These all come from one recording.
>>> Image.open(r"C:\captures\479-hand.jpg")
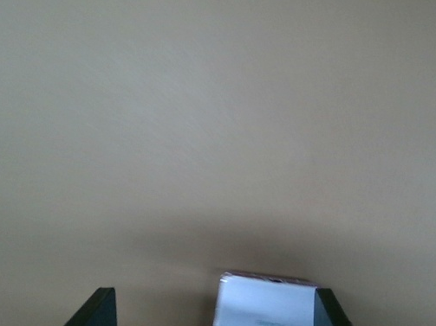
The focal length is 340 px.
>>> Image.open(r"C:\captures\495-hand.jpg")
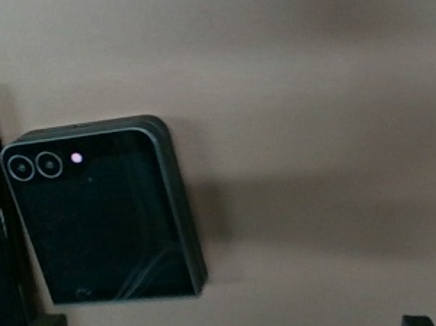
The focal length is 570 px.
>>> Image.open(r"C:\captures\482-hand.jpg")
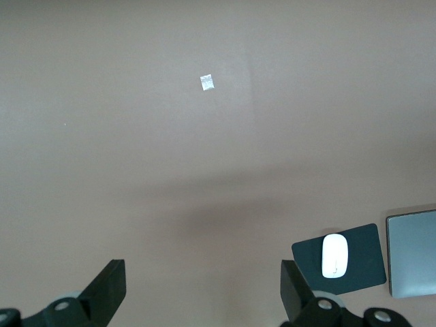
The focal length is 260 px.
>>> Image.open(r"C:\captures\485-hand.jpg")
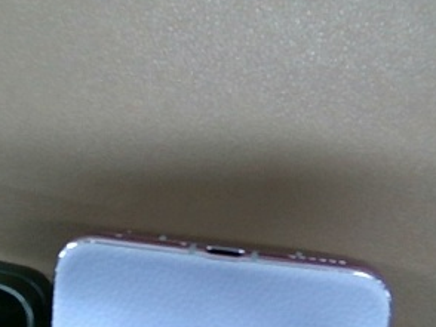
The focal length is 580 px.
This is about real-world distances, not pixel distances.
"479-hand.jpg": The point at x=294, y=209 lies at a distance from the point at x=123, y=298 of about 0.14 m.
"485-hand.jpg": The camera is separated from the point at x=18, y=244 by 0.14 m.
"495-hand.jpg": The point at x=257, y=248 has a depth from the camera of 0.25 m.
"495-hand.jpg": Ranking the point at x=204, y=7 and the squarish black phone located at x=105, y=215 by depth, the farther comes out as the squarish black phone located at x=105, y=215.
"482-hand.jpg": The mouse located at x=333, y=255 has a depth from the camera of 0.61 m.
